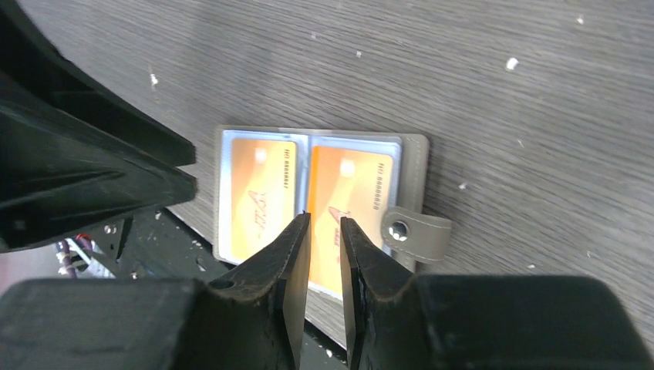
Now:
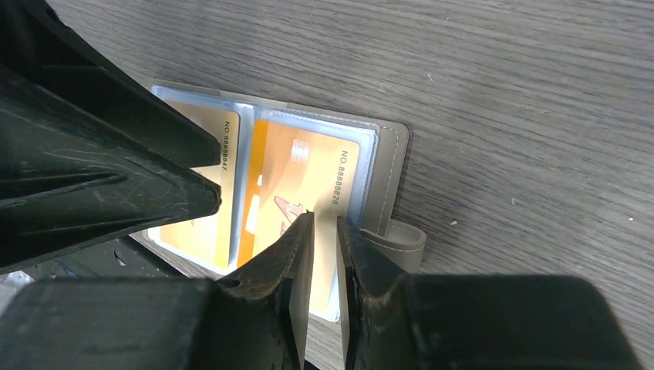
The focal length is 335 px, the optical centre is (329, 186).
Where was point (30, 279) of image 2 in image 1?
[106, 273]
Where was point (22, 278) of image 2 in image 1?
[101, 272]
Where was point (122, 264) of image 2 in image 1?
[202, 269]
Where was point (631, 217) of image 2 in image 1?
out of view
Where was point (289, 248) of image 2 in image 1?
on the gripper
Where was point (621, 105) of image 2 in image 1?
out of view
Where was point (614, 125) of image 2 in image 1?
out of view
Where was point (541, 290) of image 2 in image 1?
on the gripper
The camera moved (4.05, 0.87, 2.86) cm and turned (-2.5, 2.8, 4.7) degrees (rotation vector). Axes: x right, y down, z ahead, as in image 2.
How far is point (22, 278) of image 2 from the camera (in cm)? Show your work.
Match in image 1: (101, 272)
Lens distortion: small
Without the rotation = (101, 272) rotated by (2.5, -2.8, -4.7) degrees = (87, 279)
Disparity in x = 87 − 22 = 65 px
Pixels from centre = 87 − 329 = -242 px
Depth = (focal length × move right − pixels from centre × move ahead) ÷ disparity = (335 × 4.05 − (-242) × 2.86) ÷ 65 = (1356.75 − (-692.12)) ÷ 65 = 2048.87 ÷ 65 = 31.5 cm
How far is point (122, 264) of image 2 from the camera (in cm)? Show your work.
Match in image 1: (202, 269)
Lens distortion: small
Without the rotation = (202, 269) rotated by (2.5, -2.8, -4.7) degrees = (191, 266)
Disparity in x = 191 − 122 = 69 px
Pixels from centre = 191 − 329 = -138 px
Depth = (focal length × move right − pixels from centre × move ahead) ÷ disparity = (335 × 4.05 − (-138) × 2.86) ÷ 69 = (1356.75 − (-394.68)) ÷ 69 = 1751.43 ÷ 69 = 25.4 cm
